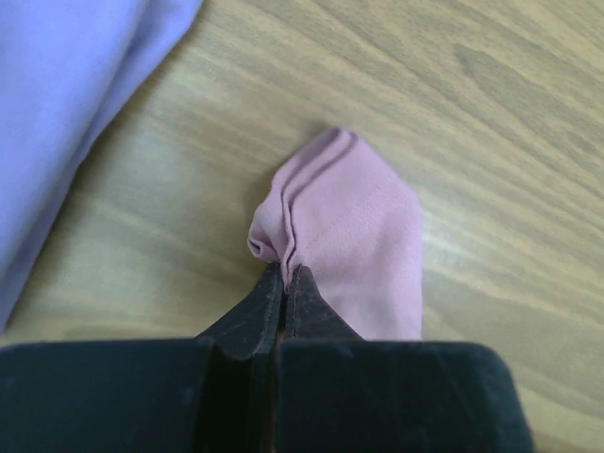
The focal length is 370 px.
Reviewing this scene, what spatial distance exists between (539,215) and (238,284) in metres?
0.145

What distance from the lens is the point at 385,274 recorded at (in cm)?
15.9

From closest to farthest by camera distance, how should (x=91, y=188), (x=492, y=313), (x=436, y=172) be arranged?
(x=91, y=188) → (x=436, y=172) → (x=492, y=313)

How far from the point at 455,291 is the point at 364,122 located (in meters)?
0.091

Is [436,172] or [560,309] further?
[560,309]

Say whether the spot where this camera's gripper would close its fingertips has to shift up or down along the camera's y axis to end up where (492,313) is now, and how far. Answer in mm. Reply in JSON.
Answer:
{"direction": "down", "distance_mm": 25}

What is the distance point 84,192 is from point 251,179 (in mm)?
61

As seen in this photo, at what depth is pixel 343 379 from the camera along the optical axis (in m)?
0.032

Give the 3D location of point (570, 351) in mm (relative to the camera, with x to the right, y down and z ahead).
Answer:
(146, 66, 200)

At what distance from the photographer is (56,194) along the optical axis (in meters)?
0.121

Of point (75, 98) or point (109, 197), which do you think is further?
point (109, 197)

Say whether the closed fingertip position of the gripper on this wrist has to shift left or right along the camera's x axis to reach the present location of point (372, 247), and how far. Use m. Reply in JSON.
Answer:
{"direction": "right", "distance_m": 0.034}

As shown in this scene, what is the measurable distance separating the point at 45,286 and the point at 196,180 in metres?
0.070

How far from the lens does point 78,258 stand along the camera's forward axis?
0.139 meters

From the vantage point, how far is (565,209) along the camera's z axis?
17.8cm

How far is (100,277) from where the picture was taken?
0.466 feet

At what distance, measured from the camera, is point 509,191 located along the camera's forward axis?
0.169 metres

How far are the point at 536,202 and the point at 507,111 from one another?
0.152 feet

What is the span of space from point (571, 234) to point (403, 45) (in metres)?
0.126

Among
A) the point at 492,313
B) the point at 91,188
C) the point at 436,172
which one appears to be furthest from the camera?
the point at 492,313

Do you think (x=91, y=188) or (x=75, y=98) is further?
(x=91, y=188)

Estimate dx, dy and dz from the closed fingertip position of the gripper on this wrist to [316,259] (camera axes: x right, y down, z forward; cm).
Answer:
(1.1, -0.5, 0.1)

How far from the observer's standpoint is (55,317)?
142 millimetres

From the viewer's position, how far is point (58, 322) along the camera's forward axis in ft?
0.468

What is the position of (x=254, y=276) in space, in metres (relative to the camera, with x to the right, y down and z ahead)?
(-0.021, 0.019, 0.154)

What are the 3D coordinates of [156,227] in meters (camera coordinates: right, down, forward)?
(-0.057, -0.002, 0.142)

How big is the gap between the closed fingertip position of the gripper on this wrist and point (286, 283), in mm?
29
